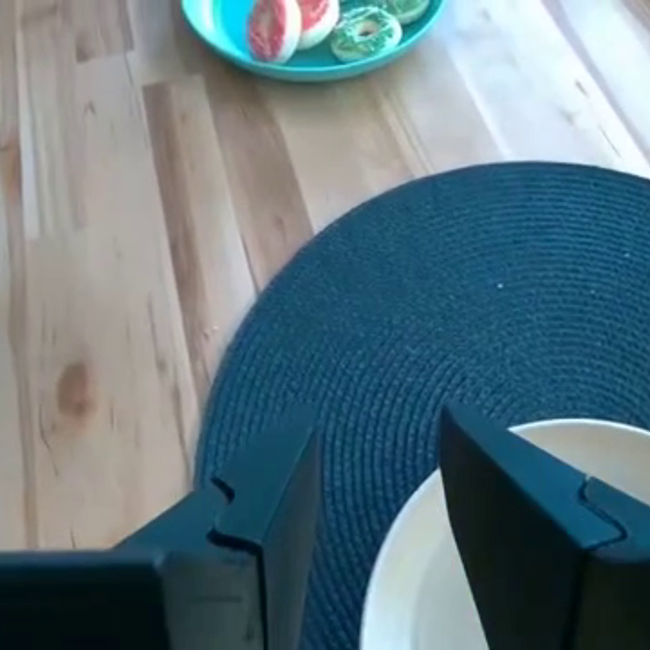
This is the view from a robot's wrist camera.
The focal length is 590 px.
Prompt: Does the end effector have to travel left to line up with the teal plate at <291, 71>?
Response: Yes.

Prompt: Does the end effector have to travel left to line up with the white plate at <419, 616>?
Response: No.

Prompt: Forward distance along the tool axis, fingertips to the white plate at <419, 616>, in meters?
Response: 0.099 m.

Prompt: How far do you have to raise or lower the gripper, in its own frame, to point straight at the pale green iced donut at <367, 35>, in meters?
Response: Up: 0.103 m.

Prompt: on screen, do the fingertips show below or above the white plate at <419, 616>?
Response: Above.

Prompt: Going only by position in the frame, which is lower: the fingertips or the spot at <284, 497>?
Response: The spot at <284, 497>.

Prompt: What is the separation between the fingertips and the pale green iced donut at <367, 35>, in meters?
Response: 0.379 m.

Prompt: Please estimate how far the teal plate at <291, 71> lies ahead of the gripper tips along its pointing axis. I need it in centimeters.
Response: 33.4 cm.

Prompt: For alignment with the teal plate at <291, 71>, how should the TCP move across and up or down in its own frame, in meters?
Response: Left: 0.039 m and up: 0.078 m.

